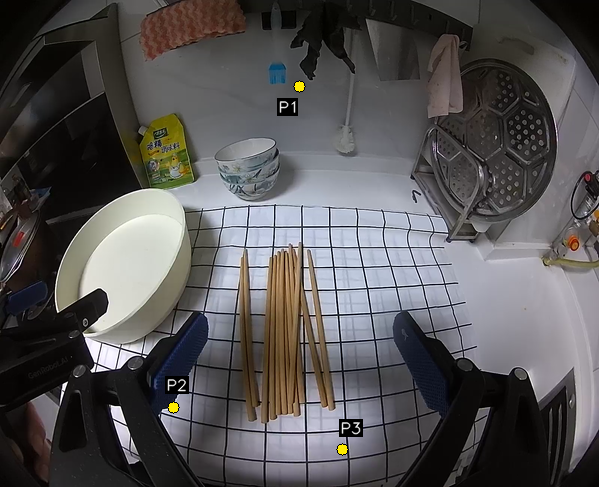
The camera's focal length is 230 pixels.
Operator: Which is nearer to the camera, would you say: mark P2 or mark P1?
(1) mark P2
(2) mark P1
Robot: (1) mark P2
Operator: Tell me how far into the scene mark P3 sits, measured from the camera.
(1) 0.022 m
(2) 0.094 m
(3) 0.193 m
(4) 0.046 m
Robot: (3) 0.193 m
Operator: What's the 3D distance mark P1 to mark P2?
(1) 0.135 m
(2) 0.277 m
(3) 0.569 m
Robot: (3) 0.569 m
